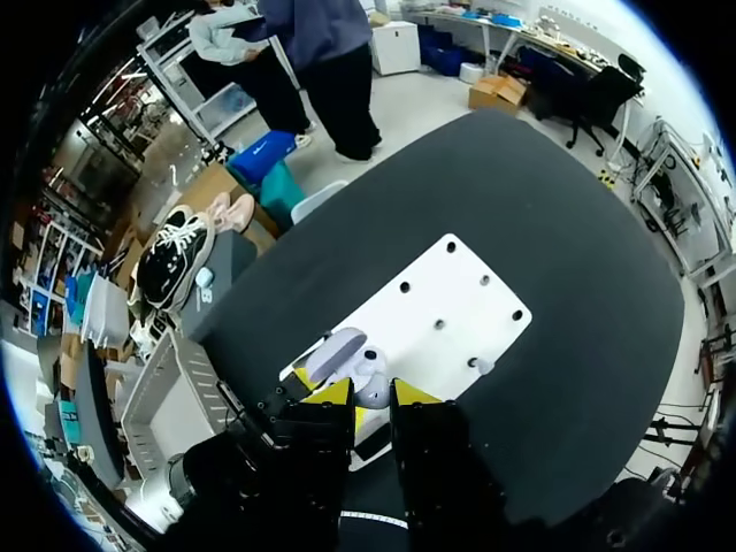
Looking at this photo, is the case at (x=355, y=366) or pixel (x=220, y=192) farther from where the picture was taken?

pixel (x=220, y=192)

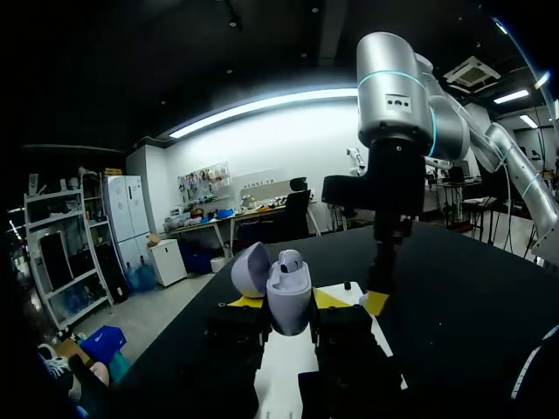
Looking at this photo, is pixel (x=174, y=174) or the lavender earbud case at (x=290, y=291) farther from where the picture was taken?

pixel (x=174, y=174)

